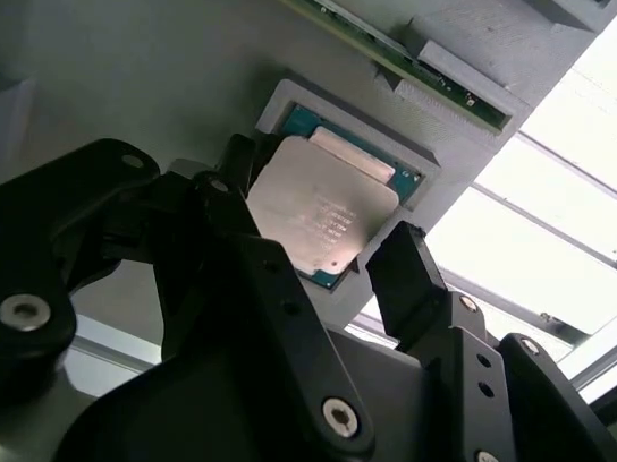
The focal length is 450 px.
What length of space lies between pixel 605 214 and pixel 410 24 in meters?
0.109

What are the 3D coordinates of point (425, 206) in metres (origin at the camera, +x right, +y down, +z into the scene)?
(0.041, -0.009, 0.160)

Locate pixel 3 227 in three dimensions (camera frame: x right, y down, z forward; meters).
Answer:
(-0.048, -0.001, 0.068)

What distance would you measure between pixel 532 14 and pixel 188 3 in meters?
0.098

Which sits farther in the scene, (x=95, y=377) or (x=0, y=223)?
(x=95, y=377)

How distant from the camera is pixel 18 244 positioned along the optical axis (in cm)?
6.7

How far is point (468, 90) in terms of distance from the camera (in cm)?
11.8

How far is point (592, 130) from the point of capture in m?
0.155

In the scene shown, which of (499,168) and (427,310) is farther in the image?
(499,168)

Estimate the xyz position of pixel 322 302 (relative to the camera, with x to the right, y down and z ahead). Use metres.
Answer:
(0.006, 0.029, 0.183)

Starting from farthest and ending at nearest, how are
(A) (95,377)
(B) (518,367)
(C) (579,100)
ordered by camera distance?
(A) (95,377) → (C) (579,100) → (B) (518,367)

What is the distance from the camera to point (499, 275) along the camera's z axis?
187mm

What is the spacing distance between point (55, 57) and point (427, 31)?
0.112m

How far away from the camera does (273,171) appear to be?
0.138 m

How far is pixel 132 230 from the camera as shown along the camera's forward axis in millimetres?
98

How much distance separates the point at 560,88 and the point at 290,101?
8.9 cm

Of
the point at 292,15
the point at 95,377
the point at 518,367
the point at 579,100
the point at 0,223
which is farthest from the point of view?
the point at 95,377

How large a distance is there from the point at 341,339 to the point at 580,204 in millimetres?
131

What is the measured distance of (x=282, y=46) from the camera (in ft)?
0.434

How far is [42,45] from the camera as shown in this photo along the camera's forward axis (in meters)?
0.131

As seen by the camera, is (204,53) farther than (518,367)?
Yes

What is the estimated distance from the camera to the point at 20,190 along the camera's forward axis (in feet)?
0.252
